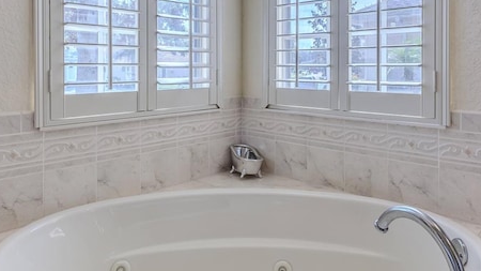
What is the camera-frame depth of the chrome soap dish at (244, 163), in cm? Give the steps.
Edge pixels: (242, 143), (242, 178)
Actual span parallel to the image plane: about 20.0 cm
Apparent span = 178 - 143 = 35 px
Focal length: about 390 px
Distance from the camera = focal length * actual span / apparent span = 390 * 20.0 / 35 = 222.9 cm
